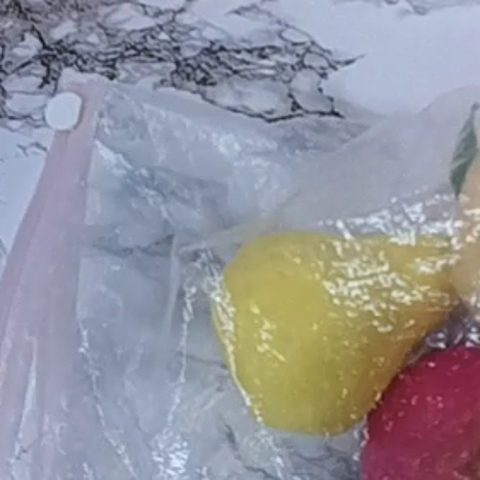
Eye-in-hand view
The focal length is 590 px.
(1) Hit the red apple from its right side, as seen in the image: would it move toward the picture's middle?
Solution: Yes.
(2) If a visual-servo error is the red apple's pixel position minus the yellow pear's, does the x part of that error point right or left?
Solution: Right.
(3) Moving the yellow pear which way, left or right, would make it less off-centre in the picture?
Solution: Left.
